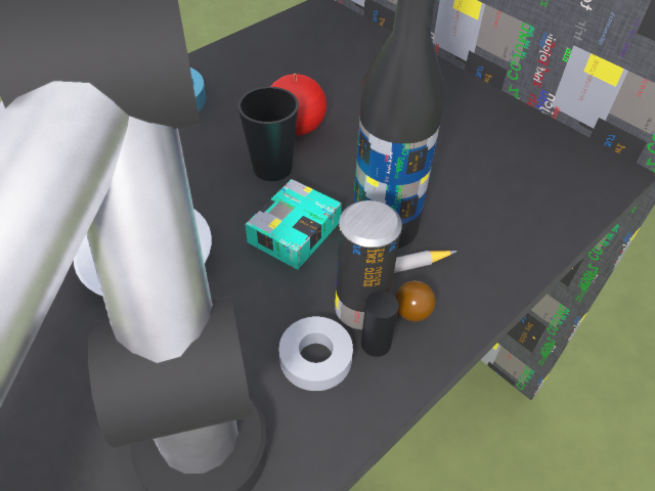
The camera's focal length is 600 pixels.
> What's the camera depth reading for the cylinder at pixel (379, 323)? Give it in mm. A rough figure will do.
About 529 millimetres.
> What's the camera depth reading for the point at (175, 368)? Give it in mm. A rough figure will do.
About 362 millimetres.
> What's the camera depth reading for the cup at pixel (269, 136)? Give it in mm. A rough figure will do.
About 663 millimetres.
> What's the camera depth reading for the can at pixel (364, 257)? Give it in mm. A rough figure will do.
About 502 millimetres.
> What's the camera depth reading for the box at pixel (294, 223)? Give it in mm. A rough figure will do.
About 639 millimetres.
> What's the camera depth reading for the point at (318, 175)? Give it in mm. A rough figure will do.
About 734 millimetres.
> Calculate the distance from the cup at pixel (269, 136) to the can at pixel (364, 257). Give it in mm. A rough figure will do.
About 228 millimetres.
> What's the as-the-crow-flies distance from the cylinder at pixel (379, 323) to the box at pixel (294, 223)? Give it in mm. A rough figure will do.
About 165 millimetres.
